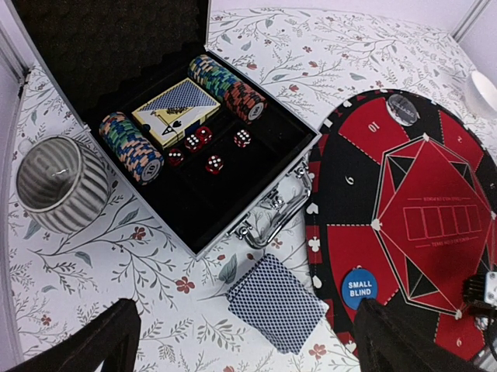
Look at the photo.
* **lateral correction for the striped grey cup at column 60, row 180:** left
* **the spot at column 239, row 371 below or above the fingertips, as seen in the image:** below
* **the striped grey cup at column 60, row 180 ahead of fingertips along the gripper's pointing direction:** 18.4 centimeters
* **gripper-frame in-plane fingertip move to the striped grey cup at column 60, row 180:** 23.0 centimeters left and 2.7 centimeters down
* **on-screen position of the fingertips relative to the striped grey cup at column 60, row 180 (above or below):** below
